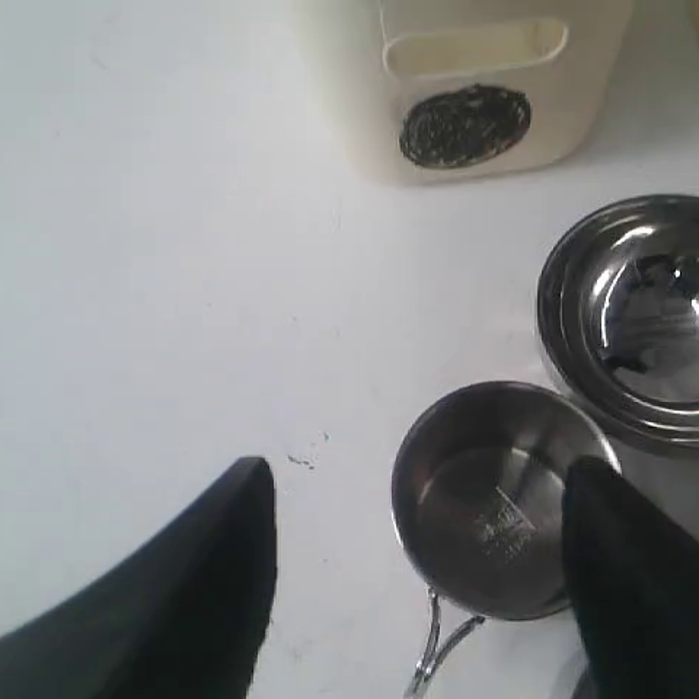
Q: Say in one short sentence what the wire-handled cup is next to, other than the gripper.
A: The cup is next to the shiny metal bowls.
Q: Distance of the nested steel bowls seen at x=688, y=319 from the gripper fingertips?
A: The straight-line distance between the gripper tips and the nested steel bowls seen at x=688, y=319 is 0.238 m.
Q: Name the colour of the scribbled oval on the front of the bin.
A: Black
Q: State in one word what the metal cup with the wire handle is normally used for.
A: Drinking
Q: How far are the gripper fingertips from the steel mug seen at x=492, y=503?
A: The straight-line distance between the gripper tips and the steel mug seen at x=492, y=503 is 0.212 m.
